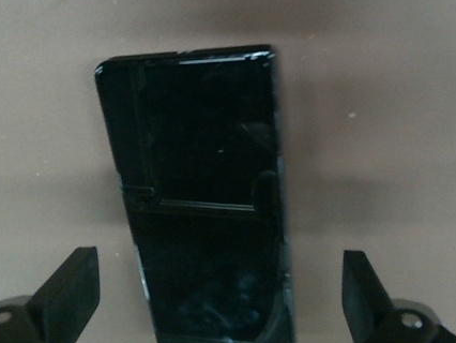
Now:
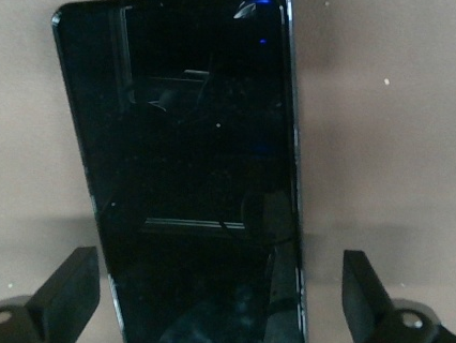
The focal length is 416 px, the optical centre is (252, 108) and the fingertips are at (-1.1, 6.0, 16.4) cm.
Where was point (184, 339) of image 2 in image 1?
[197, 309]
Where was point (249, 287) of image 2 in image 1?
[249, 271]
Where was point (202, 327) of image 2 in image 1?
[211, 300]
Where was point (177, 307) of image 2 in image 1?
[190, 285]
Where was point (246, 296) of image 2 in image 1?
[246, 277]
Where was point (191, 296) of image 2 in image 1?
[201, 277]
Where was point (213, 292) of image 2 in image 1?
[219, 273]
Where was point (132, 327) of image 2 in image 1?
[155, 299]
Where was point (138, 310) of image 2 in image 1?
[160, 287]
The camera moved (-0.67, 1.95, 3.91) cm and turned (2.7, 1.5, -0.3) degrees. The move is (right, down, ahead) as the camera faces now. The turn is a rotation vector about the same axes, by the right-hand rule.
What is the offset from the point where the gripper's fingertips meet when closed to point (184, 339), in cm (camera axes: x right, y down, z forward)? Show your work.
Match in image 1: (197, 309)
Lens distortion: small
Corrected for the turn = (197, 309) rotated by (-2.7, -1.5, 0.3) degrees = (183, 334)
Disparity in y = 334 - 339 = -5 px, too small to triangulate
Depth ~ 15.8 cm
Right of the camera = (x - centre x) * depth / focal length = (184 - 252) * 15.8 / 416 = -2.6 cm
Down from the camera = (y - centre y) * depth / focal length = (339 - 108) * 15.8 / 416 = 8.8 cm
From the fingertips = (right, down, depth) - fingertips = (-2.6, 8.8, 15.8) - (-1.1, 6.0, 16.4) = (-1.5, 2.8, -0.6) cm
Would the fingertips close on that exact spot? no
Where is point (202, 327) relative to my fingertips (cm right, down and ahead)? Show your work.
Match in image 1: (211, 300)
Lens distortion: small
Corrected for the turn = (211, 300) rotated by (-2.7, -1.5, 0.3) degrees = (198, 325)
Disparity in x = 198 - 202 = -4 px, too small to triangulate
Depth ~ 15.5 cm
Right of the camera = (x - centre x) * depth / focal length = (202 - 252) * 15.5 / 416 = -1.9 cm
Down from the camera = (y - centre y) * depth / focal length = (327 - 108) * 15.5 / 416 = 8.2 cm
From the fingertips = (right, down, depth) - fingertips = (-1.9, 8.2, 15.5) - (-1.1, 6.0, 16.4) = (-0.8, 2.2, -0.9) cm
Would the fingertips close on that exact spot? no
